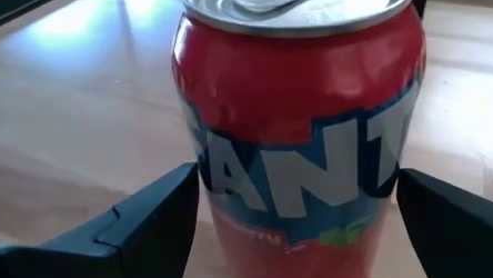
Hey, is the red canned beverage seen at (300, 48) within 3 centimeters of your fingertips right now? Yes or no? No.
